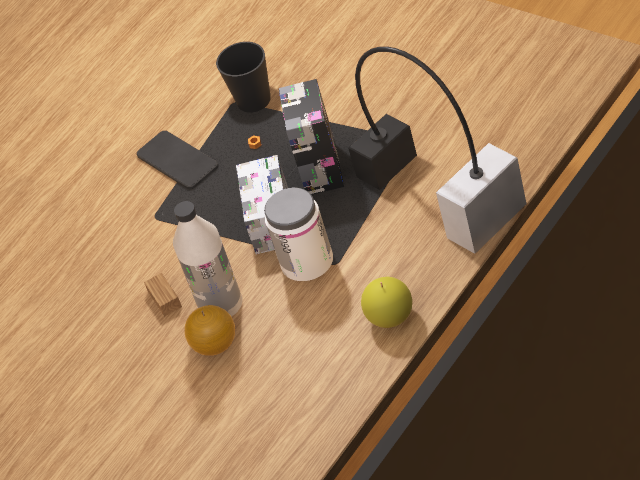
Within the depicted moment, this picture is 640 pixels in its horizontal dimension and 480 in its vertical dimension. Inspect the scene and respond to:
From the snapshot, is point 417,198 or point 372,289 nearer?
point 372,289

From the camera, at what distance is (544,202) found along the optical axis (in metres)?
4.06

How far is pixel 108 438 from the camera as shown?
288.4 centimetres

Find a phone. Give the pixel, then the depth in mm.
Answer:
(177,159), 3230 mm

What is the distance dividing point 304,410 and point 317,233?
275mm

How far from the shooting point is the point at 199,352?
2922mm

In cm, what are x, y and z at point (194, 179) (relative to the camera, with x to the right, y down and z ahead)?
(-20.2, -9.8, 319.1)

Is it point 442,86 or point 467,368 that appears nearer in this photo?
point 467,368

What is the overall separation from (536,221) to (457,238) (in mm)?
1083

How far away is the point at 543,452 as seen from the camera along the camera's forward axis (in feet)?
9.48

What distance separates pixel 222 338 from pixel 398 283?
0.889 feet

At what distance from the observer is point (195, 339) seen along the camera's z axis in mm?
2905

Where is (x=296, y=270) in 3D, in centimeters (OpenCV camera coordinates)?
(-3.5, 4.6, 298.1)

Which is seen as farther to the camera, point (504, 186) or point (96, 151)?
point (96, 151)

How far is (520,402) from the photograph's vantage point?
2768 mm

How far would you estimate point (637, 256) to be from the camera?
2951 mm

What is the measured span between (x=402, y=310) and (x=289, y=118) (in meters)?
0.37

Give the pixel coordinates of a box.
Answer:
[311,137]

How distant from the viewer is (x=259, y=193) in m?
3.04
